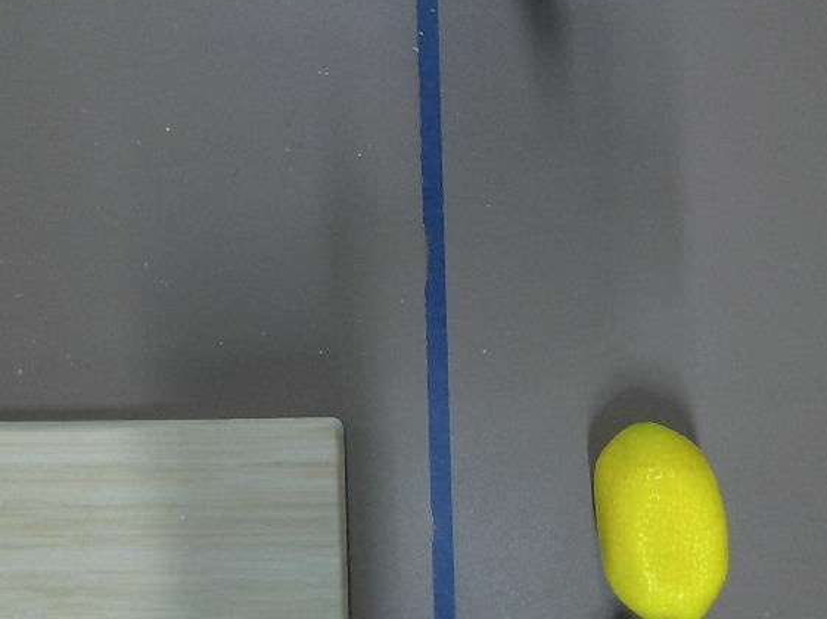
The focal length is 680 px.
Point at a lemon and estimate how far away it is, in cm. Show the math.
Location: (659, 504)
Endpoints: (597, 528), (723, 515)
Size in the image = √((723 − 597)² + (528 − 515)²) = 127 px
Physical size ≈ 5.3 cm
Depth = focal length × physical size ÷ size in the image = 680 × 5.3 ÷ 127 = 28.4 cm
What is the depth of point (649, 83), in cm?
32.4
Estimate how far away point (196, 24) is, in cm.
32.4
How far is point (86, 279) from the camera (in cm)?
32.6
